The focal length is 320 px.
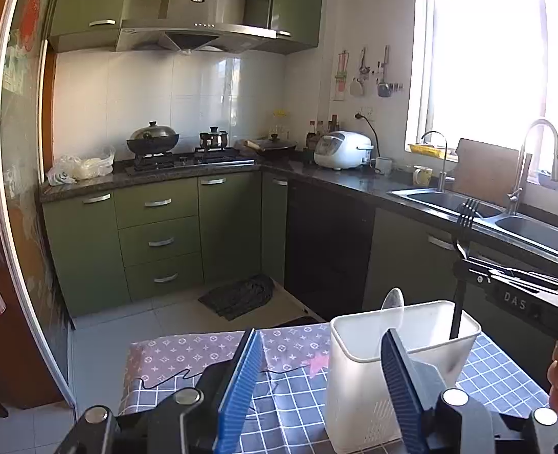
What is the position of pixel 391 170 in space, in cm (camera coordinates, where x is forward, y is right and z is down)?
(166.3, 61.8, -32.4)

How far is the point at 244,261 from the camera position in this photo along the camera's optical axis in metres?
1.982

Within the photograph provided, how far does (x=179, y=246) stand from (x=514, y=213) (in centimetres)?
165.9

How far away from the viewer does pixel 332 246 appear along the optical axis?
1401 millimetres

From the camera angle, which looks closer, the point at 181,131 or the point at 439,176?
the point at 439,176

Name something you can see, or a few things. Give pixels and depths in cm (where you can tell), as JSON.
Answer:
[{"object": "double sink", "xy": [491, 216]}, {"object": "rice cooker", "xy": [341, 148], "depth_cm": 161.6}, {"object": "gas stove", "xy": [190, 160], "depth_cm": 179.5}, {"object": "range hood", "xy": [195, 22], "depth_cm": 143.6}]

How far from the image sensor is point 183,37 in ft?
5.137

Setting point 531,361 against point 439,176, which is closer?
point 531,361

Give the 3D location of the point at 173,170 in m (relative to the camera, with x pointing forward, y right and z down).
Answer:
(1.599, -0.563, -0.305)

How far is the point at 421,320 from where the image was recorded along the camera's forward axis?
28.9 cm

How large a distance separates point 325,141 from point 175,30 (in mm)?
1077

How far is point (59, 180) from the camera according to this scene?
1.390 m

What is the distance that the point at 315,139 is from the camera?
1926 mm

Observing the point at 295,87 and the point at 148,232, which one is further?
the point at 295,87

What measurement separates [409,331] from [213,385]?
0.839 feet

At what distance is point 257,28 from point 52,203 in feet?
4.755

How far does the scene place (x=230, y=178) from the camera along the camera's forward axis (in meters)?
1.757

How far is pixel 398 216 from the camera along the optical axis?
3.434 feet
